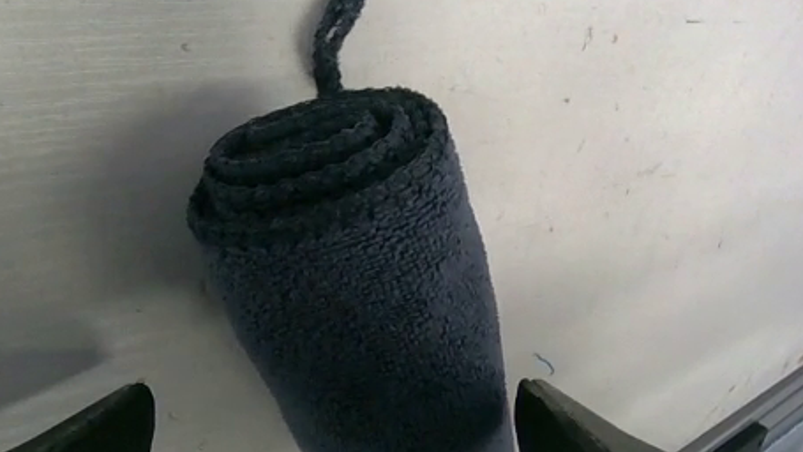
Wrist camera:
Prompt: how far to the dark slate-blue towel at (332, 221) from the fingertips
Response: 4.9 cm

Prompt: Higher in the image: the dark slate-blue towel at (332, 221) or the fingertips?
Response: the dark slate-blue towel at (332, 221)

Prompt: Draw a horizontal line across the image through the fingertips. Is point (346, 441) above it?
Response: no

